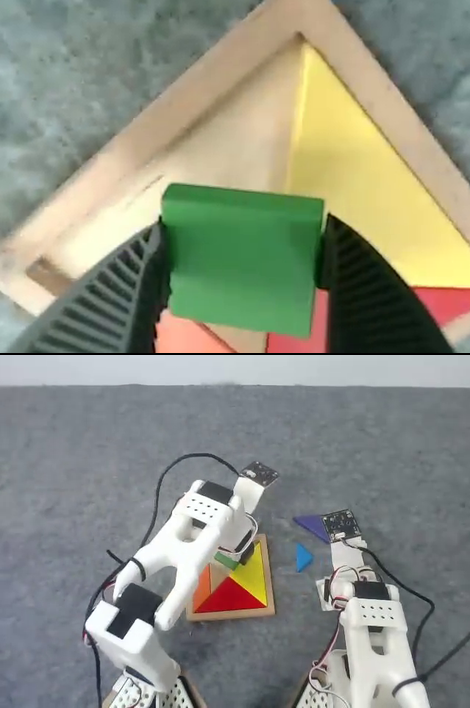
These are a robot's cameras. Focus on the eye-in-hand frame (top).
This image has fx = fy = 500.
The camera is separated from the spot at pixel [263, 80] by 0.13 m.
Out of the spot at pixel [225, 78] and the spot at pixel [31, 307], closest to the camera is the spot at pixel [225, 78].
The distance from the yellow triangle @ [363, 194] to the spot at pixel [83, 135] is 0.08 m.
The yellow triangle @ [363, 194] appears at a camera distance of 0.14 m.
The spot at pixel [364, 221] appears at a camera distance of 0.14 m.
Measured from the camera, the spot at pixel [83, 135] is 0.14 m away.
